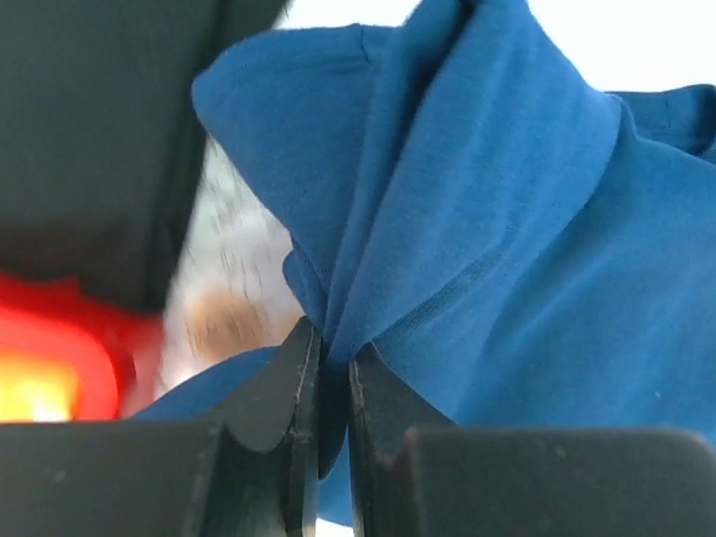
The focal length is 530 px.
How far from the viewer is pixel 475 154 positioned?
0.12m

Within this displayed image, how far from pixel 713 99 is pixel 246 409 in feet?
0.66

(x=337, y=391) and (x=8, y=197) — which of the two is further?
(x=8, y=197)

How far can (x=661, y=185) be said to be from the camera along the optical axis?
0.18 m

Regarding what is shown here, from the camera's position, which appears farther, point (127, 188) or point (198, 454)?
point (127, 188)

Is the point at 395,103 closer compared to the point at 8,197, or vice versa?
the point at 395,103

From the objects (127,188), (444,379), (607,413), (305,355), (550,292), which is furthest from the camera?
(127,188)

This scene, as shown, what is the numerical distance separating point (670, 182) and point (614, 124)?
3.0 centimetres

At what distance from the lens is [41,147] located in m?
0.22

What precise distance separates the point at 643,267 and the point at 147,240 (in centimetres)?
19.4

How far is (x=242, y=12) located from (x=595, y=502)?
0.23m

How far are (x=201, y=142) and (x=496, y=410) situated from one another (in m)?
0.16

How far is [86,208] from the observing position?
0.723 ft

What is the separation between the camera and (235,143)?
13.9cm

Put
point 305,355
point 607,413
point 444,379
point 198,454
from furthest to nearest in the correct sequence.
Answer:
point 607,413, point 444,379, point 305,355, point 198,454

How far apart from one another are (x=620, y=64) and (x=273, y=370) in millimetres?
196

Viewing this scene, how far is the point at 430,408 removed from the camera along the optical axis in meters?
0.09

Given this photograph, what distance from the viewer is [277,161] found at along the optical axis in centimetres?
13.3

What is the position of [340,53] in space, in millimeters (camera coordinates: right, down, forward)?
(-5, -58, 141)

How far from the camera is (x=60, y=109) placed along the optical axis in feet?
0.71

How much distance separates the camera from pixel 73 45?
21.2cm

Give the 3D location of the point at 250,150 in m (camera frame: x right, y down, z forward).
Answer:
(-0.028, -0.031, 0.136)

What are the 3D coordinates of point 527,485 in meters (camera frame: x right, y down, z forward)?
(0.010, 0.013, 0.031)
